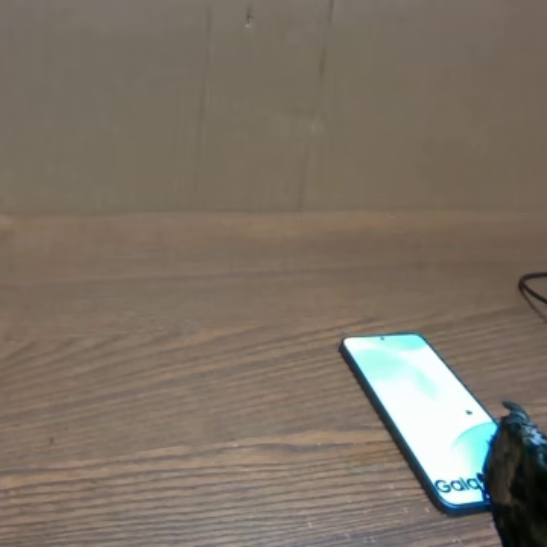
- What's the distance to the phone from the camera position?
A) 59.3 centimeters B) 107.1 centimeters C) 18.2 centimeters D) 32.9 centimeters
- D
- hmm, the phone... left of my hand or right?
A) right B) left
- A
